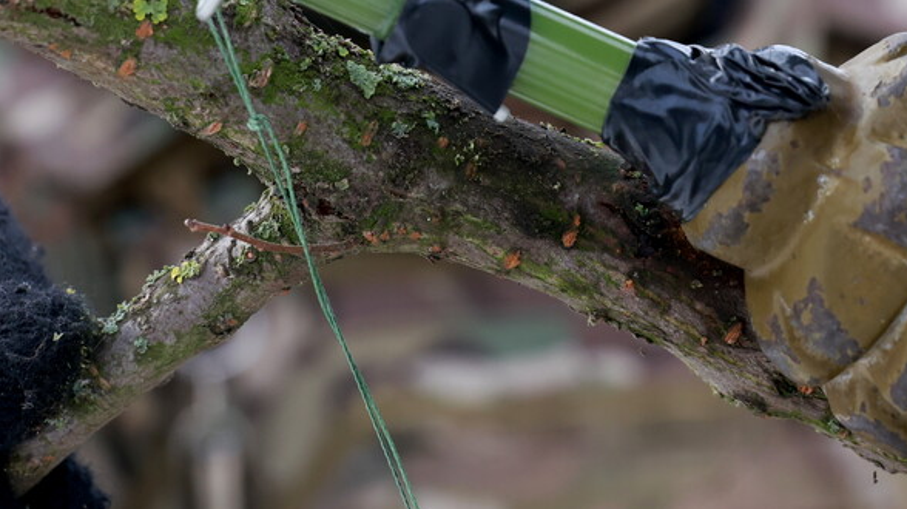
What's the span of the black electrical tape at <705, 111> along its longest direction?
3.0 centimeters

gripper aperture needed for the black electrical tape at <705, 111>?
1.9 centimeters

